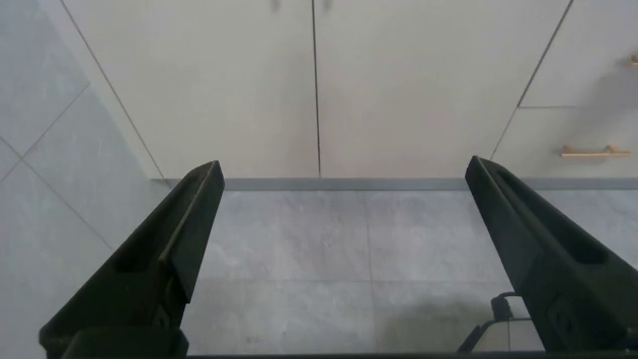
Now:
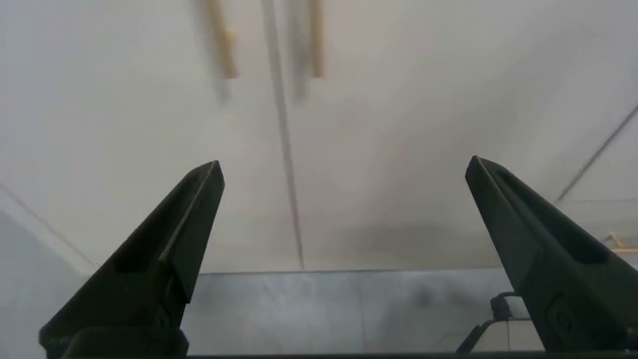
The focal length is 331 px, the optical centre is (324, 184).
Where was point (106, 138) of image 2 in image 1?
[201, 32]
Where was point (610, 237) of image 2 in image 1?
[564, 150]
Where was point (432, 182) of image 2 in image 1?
[421, 81]
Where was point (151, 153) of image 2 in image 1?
[228, 46]
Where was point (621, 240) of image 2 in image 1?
[573, 153]
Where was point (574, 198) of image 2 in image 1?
[529, 104]
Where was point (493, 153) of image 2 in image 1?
[464, 56]
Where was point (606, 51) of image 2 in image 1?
out of view
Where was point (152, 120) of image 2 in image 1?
[234, 17]
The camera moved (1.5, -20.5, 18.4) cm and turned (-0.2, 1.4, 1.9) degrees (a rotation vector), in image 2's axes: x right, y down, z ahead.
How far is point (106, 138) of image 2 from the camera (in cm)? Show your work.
In image 1: (201, 32)
Lens distortion: small
With the camera's turn undone = (201, 32) rotated by (0.2, -1.4, -1.9) degrees = (186, 33)
Disparity in y = 33 − 138 = -105 px
Pixels from centre = 33 − 184 = -151 px
Depth = (focal length × move down − pixels from centre × move ahead) ÷ disparity = (331 × (-20.5) − (-151) × 18.4) ÷ (-105) = (-6785.5 − (-2778.4)) ÷ (-105) = -4007.1 ÷ (-105) = 38.2 cm
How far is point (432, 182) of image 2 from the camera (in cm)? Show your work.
In image 1: (421, 81)
Lens distortion: small
With the camera's turn undone = (421, 81) rotated by (0.2, -1.4, -1.9) degrees = (409, 77)
Disparity in y = 77 − 182 = -105 px
Pixels from centre = 77 − 184 = -107 px
Depth = (focal length × move down − pixels from centre × move ahead) ÷ disparity = (331 × (-20.5) − (-107) × 18.4) ÷ (-105) = (-6785.5 − (-1968.8)) ÷ (-105) = -4816.7 ÷ (-105) = 45.9 cm
